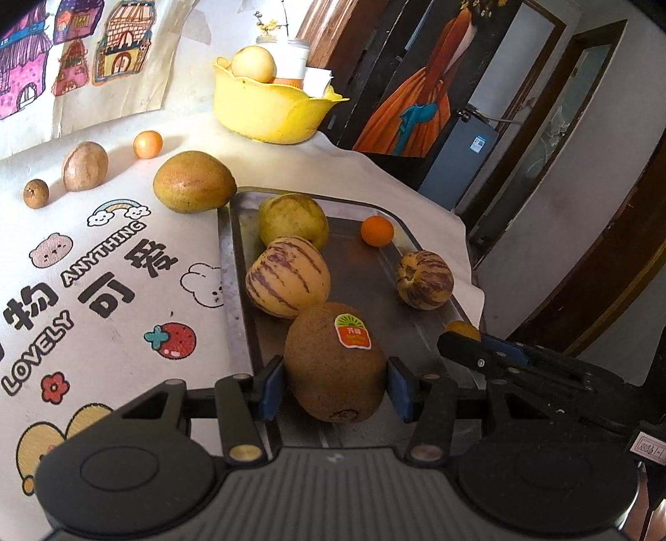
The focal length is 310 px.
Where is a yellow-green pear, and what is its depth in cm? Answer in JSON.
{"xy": [291, 219], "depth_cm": 21.4}
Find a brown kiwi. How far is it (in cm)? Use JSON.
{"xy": [335, 360], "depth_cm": 12.7}
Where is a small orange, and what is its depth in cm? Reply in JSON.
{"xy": [148, 144], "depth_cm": 25.9}
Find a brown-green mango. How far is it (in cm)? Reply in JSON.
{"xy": [194, 181], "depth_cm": 20.9}
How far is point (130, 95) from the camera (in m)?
0.256
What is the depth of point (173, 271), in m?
0.193
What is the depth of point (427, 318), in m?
0.262
